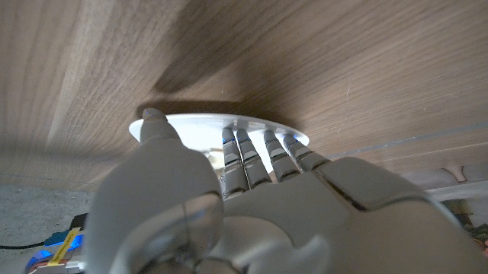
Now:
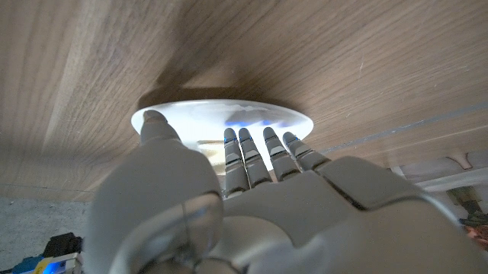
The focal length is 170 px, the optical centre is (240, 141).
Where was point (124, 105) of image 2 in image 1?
[120, 115]
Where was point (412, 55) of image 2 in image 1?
[398, 83]
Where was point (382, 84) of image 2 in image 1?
[370, 106]
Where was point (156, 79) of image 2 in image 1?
[150, 95]
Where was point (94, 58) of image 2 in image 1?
[89, 78]
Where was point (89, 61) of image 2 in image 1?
[85, 80]
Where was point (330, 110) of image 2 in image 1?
[320, 126]
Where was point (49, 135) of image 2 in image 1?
[51, 137]
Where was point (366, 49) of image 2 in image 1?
[351, 77]
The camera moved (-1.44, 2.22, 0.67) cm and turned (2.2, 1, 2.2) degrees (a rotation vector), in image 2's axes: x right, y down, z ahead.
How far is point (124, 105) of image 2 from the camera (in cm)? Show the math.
In image 1: (120, 115)
Lens distortion: small
Corrected for the turn = (120, 115) rotated by (-2.2, -1, -2.2) degrees = (115, 126)
Shift in y = 126 − 105 = 21 px
Pixels from centre = 126 − 141 = -15 px
Depth = (focal length × move down − pixels from centre × move ahead) ÷ shift = (170 × 2.22 − (-15) × 0.67) ÷ 21 = (377.4 − (-10.05)) ÷ 21 = 387.45 ÷ 21 = 18.4 cm
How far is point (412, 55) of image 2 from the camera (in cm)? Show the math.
In image 1: (398, 83)
Lens distortion: small, but non-square pixels can throw off triangulation
Depth ≈ 14.6 cm
